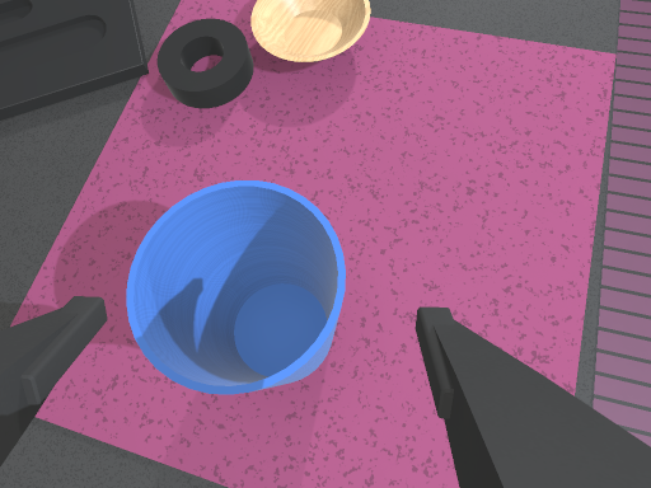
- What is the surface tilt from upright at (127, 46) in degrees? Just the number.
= 90
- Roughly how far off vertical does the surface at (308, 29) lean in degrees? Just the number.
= 90
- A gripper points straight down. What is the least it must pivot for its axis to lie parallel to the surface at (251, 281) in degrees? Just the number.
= 7
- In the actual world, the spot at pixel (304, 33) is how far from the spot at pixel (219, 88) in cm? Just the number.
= 8.0
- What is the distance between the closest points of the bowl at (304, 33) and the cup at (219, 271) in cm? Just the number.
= 14.5
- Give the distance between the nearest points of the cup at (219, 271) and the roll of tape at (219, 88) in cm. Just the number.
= 13.8
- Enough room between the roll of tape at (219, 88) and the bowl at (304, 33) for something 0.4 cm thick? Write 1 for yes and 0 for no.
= 1
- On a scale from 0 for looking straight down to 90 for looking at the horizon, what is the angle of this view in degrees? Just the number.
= 22
